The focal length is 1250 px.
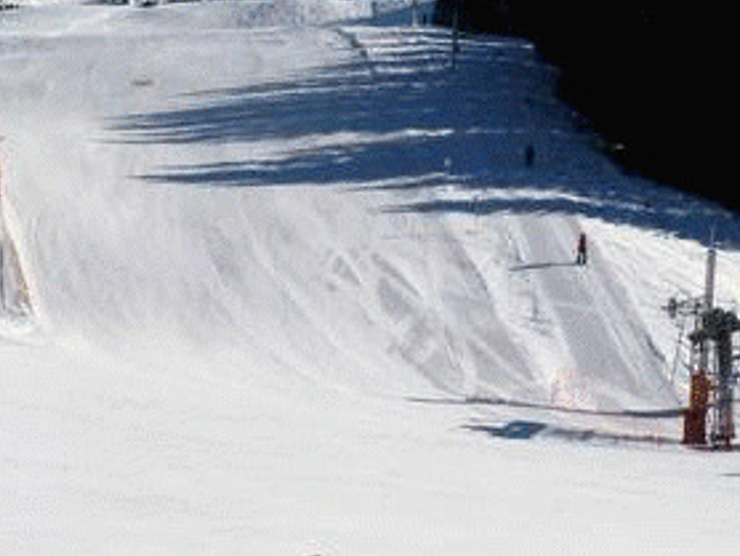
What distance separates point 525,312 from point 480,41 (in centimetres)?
3590

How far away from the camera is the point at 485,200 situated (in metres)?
43.7

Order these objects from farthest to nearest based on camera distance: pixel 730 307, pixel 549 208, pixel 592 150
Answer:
1. pixel 592 150
2. pixel 549 208
3. pixel 730 307

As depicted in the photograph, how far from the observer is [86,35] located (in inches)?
2710

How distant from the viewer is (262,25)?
245ft

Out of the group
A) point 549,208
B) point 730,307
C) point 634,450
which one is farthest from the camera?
point 549,208

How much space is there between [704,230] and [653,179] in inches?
238

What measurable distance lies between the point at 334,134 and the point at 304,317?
18.0 meters

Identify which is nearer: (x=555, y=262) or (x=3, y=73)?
(x=555, y=262)

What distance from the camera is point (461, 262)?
3856cm

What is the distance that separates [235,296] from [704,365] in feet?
40.9

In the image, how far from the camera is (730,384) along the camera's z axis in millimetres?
32224

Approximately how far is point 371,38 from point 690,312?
3660 centimetres

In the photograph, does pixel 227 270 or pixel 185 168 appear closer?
pixel 227 270

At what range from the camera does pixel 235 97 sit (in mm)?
56432

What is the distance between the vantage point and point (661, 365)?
34.1 metres

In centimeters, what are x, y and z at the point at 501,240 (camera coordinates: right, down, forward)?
(416, -123, 4027)

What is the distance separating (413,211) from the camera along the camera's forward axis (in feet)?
138

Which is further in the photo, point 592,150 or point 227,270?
point 592,150

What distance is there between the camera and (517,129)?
53.2 m

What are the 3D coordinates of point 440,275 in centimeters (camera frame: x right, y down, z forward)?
(208, -12, 3770)

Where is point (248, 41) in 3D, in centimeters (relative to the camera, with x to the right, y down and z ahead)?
(-667, -1308, 6779)

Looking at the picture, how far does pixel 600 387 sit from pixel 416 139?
19.7m
